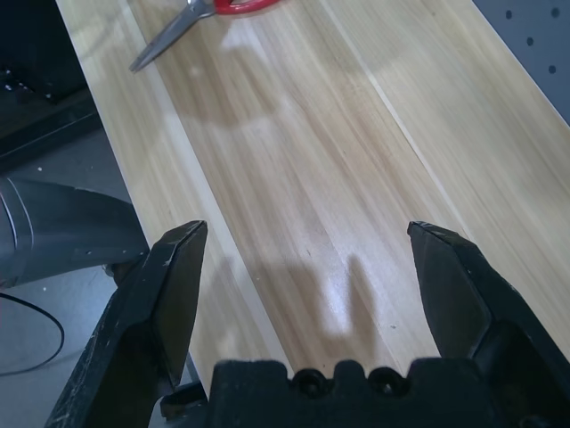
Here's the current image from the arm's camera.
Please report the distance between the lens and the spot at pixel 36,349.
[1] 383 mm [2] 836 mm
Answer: [2]
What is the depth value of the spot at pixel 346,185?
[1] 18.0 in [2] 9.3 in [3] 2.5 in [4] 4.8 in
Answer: [2]
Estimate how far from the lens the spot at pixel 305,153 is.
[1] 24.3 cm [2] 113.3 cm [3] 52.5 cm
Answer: [1]
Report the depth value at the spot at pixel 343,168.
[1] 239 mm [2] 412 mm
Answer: [1]
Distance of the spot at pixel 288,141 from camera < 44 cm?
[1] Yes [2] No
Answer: [1]
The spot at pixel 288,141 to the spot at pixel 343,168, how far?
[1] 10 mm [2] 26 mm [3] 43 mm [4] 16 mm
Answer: [3]
